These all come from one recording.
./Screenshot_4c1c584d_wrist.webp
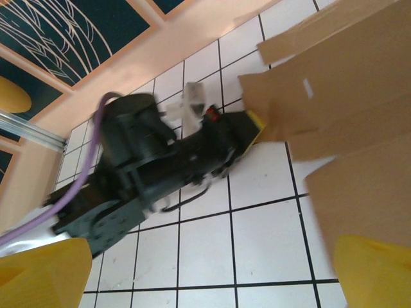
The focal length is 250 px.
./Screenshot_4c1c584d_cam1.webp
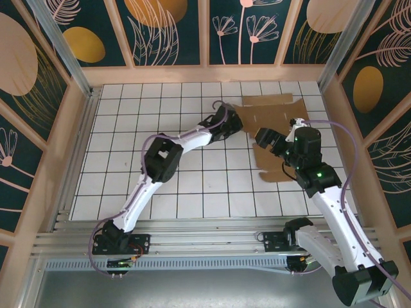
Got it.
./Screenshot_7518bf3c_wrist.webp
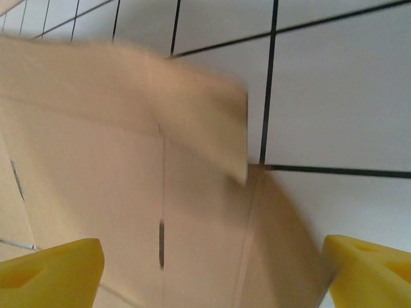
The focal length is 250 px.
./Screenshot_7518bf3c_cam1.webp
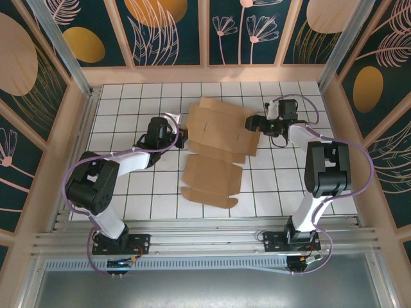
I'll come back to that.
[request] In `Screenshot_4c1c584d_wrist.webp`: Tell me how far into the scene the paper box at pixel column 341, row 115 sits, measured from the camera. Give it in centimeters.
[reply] 33.6
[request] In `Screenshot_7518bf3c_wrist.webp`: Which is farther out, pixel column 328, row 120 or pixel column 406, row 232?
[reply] pixel column 328, row 120
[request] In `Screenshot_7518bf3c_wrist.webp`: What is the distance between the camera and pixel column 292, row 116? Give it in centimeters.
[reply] 17.0
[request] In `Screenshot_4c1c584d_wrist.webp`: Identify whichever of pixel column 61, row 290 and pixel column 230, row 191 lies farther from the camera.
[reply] pixel column 230, row 191
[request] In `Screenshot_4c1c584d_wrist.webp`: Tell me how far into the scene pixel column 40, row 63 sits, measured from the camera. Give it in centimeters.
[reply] 62.8
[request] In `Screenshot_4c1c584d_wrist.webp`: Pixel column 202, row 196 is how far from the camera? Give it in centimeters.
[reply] 42.0
